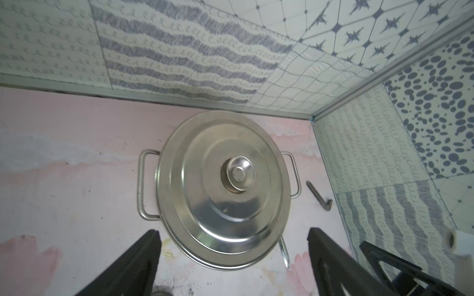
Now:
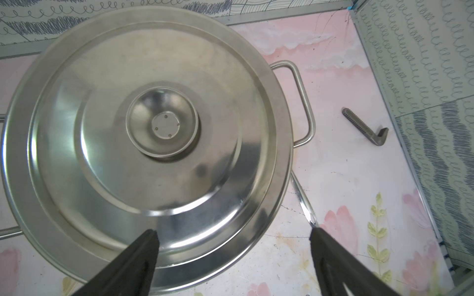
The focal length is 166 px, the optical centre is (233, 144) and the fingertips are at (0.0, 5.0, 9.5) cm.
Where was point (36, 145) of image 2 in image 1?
[184, 171]
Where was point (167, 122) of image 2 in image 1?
[238, 172]
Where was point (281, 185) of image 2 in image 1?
[285, 218]
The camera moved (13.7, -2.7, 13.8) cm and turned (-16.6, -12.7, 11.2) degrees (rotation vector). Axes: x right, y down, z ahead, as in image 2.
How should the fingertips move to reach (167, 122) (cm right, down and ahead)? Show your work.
Match in image 1: (238, 172)
Lens distortion: small
With the camera's turn undone = (238, 172) rotated by (16.6, 12.7, -11.2) degrees = (276, 119)
Parallax in x = 276 - 167 = 109 px
Pixels from centre = 276 - 233 = 43 px
Depth = (focal length · move right - pixels from centre · move ahead) / parallax = (166 · 13.7 - 43 · 13.8) / 109 = (2274.2 - 593.4) / 109 = 1680.8 / 109 = 15.4 cm
Right of the camera = (x - centre x) · depth / focal length = (167 - 233) · 15.4 / 166 = -6.1 cm
Down from the camera = (y - centre y) · depth / focal length = (122 - 144) · 15.4 / 166 = -2.0 cm
Offset = (right, down, depth) - fingertips = (-6.1, -2.0, 15.4) - (0.0, 5.0, 9.5) = (-6.1, -7.0, 5.9) cm
Would the fingertips close on that exact spot? no
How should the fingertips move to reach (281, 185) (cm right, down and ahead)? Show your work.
Match in image 1: (285, 218)
Lens distortion: small
With the camera's turn undone = (285, 218) rotated by (16.6, 12.7, -11.2) degrees = (333, 155)
Parallax in x = 333 - 281 = 52 px
Pixels from centre = 333 - 233 = 100 px
Depth = (focal length · move right - pixels from centre · move ahead) / parallax = (166 · 13.7 - 100 · 13.8) / 52 = (2274.2 - 1380) / 52 = 894.2 / 52 = 17.2 cm
Right of the camera ≈ 4.9 cm
Down from the camera ≈ 4.0 cm
Offset = (right, down, depth) - fingertips = (4.9, 4.0, 17.2) - (0.0, 5.0, 9.5) = (4.9, -1.0, 7.7) cm
Would the fingertips close on that exact spot? no
